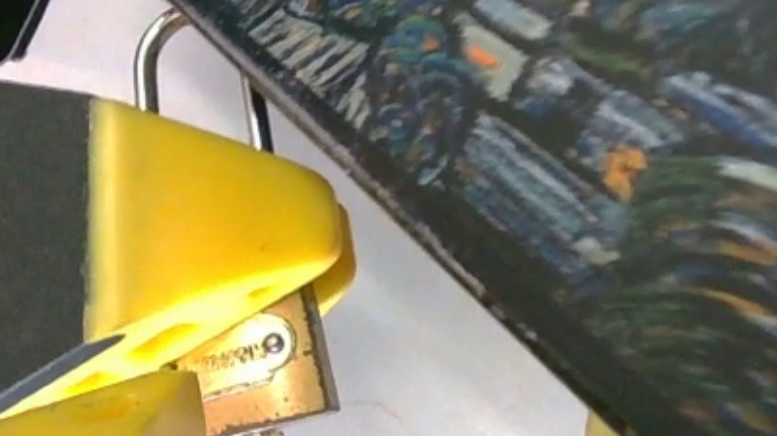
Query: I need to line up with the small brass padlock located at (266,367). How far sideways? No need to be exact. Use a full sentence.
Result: To line the gripper up with the small brass padlock located at (266,367), it needs to move 2 centimeters to the left.
